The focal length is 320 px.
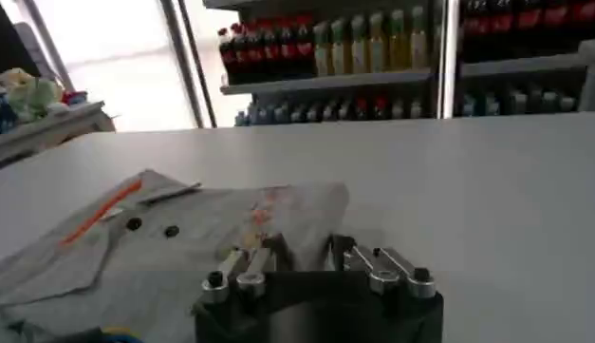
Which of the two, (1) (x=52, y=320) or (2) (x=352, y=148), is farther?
(2) (x=352, y=148)

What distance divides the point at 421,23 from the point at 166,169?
1.028 metres

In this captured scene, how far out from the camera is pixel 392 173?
0.367 m

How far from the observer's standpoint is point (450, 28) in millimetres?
966

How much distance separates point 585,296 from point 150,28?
2564mm

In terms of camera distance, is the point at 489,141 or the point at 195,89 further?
the point at 195,89

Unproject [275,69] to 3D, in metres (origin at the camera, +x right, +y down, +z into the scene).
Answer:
(-0.093, -0.435, 1.360)

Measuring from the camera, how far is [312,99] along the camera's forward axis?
60.90 inches

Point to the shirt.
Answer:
(175, 246)

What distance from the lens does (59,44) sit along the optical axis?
2529 mm

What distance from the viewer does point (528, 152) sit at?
0.362m

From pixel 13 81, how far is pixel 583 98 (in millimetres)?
1872

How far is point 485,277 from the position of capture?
21.6 centimetres

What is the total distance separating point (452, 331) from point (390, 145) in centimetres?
28.3

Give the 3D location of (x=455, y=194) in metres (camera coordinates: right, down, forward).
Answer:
(0.158, 0.023, 0.309)

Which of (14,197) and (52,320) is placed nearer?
(52,320)

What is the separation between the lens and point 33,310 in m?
0.244

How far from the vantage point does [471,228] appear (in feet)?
0.862
